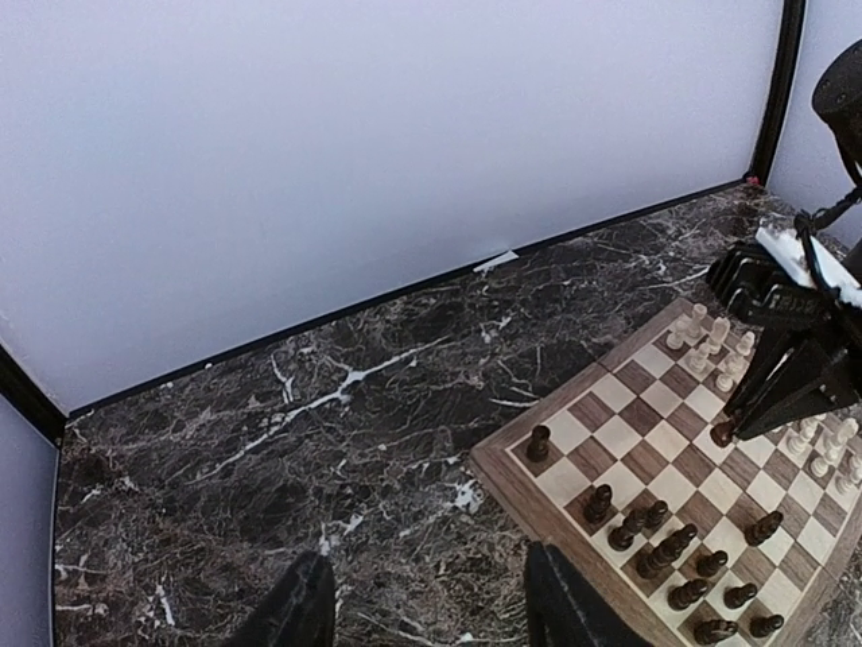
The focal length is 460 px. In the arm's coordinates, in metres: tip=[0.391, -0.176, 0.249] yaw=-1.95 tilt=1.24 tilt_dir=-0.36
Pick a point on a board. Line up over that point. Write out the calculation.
Board: pixel (629, 423)
Going straight down, the gripper lands: below the picture
Gap right in the picture ≈ 0.149 m
Gap up in the picture ≈ 0.164 m
Picture right, in the arm's axes = (cos(yaw), sin(yaw)) = (cos(-1.95), sin(-1.95)) = (-0.370, -0.929)
Picture up, in the arm's axes = (-sin(yaw), cos(yaw)) = (0.929, -0.370)
Move = gap right × picture right + gap up × picture up = 0.149 × (-0.370, -0.929) + 0.164 × (0.929, -0.370) = (0.097, -0.199) m
New position = tip + move = (0.391, -0.176) + (0.097, -0.199) = (0.488, -0.375) m
Distance to move = √(0.097² + (-0.199)²) = 0.221 m
Lined up before the move (within 0.02 m)? 0.221 ≥ 0.02, so no
